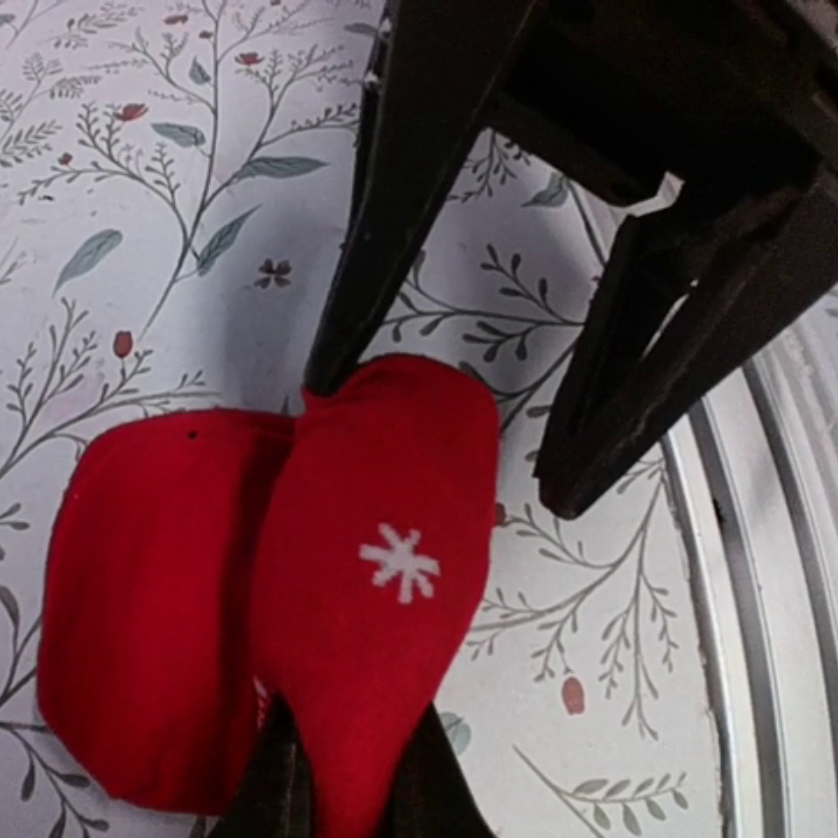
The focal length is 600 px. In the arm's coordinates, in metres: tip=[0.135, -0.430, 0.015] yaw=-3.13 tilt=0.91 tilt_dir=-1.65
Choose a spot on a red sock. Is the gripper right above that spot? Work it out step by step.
Red sock: pixel (377, 530)
Where the gripper would land: (342, 711)
Error right in the image ≈ 0.001 m
Error up in the image ≈ 0.028 m
Image right, in the arm's axes = (cos(yaw), sin(yaw)) = (cos(-3.13), sin(-3.13)) = (-1.000, -0.012)
Image up, in the arm's axes = (-sin(yaw), cos(yaw)) = (0.012, -1.000)
Move = error right · image right + error up · image up = 0.001 · (-1.000, -0.012) + 0.028 · (0.012, -1.000) = (-0.001, -0.028) m
Goal = tip + move = (0.135, -0.430) + (-0.001, -0.028) = (0.134, -0.458) m
Distance to move = √((-0.001)² + (-0.028)²) = 0.028 m
Lined up (within 0.02 m)? 0.028 ≥ 0.02, so no
